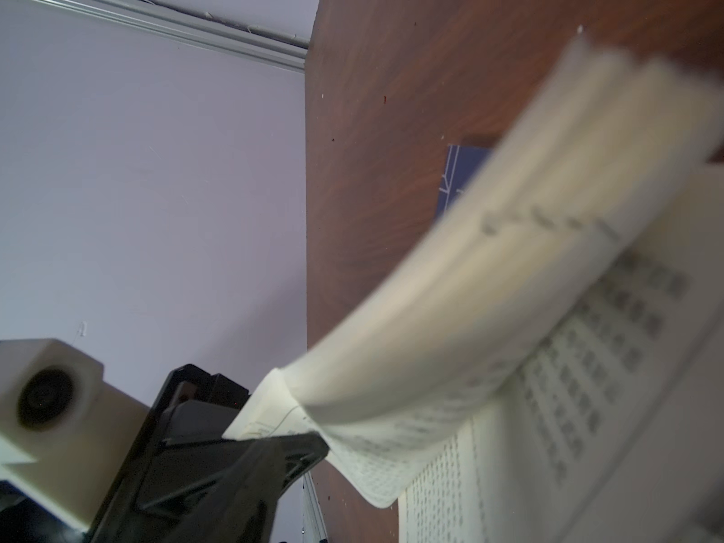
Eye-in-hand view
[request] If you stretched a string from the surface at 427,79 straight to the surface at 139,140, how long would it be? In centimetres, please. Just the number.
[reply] 55.8
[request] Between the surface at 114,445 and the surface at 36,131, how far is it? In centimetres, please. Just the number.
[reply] 57.2
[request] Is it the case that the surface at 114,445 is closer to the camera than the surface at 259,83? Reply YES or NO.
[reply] YES.
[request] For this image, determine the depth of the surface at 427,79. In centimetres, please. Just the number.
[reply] 16.6
